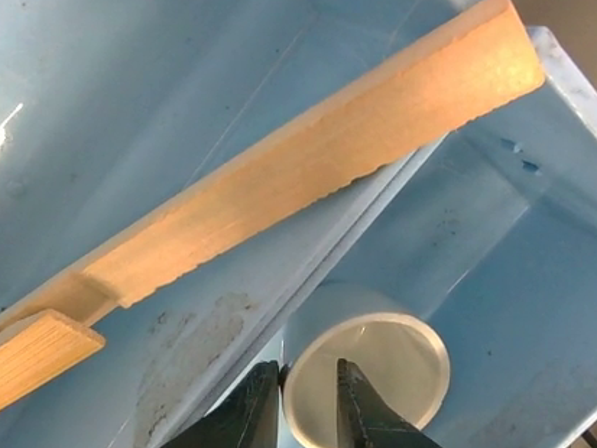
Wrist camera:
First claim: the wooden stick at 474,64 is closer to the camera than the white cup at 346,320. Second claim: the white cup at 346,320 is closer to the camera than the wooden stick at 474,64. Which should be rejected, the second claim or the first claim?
The second claim.
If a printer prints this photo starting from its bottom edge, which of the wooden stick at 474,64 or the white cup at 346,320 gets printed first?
The white cup.
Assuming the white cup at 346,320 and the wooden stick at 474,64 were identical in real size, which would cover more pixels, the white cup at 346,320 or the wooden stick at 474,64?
The wooden stick.
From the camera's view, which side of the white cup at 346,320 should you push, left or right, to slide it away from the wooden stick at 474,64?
Right.
